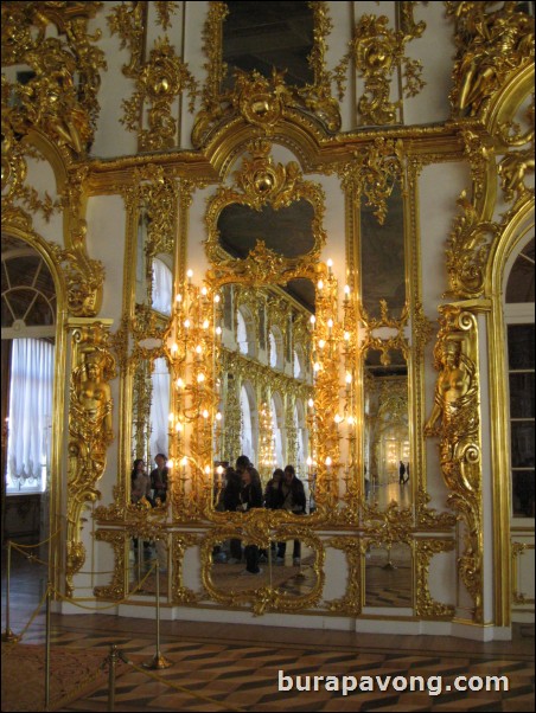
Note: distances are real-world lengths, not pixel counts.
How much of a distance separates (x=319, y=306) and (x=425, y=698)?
4.12 metres

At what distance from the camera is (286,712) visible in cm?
588

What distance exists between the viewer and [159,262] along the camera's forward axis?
9.45 metres

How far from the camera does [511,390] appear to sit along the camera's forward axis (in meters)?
8.30

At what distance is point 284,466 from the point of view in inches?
345

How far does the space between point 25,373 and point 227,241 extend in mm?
3864

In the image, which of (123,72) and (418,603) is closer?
(418,603)

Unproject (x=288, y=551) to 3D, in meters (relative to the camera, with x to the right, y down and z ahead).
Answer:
(0.21, 2.01, 8.70)

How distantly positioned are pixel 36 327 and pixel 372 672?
18.0 ft

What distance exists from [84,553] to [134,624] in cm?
103

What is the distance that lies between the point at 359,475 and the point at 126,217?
391 cm

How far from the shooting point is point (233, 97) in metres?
9.25

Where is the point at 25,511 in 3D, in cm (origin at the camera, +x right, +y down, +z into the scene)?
(-354, 226, 1235)

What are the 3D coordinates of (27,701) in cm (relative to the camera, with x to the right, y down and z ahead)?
(-165, 238, 582)

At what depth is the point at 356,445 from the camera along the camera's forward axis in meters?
8.60

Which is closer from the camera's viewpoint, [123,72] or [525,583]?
[525,583]

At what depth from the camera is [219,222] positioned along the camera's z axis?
9359mm

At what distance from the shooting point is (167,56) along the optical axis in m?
9.64

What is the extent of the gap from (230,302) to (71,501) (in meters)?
2.77

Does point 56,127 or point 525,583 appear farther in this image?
point 56,127

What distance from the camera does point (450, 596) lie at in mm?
8258
